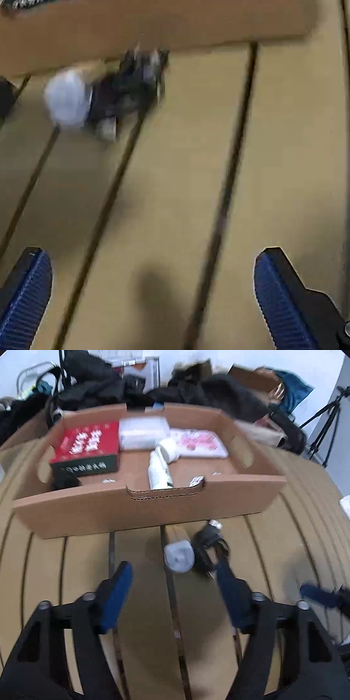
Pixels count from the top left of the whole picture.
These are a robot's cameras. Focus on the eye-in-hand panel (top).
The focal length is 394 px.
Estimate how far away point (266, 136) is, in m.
0.187
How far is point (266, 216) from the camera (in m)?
0.163
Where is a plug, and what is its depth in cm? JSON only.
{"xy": [132, 89], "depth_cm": 22.1}
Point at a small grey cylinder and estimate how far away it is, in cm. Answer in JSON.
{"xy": [67, 100], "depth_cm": 22.8}
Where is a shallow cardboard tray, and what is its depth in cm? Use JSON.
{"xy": [160, 6], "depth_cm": 21.5}
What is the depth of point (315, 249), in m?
0.147
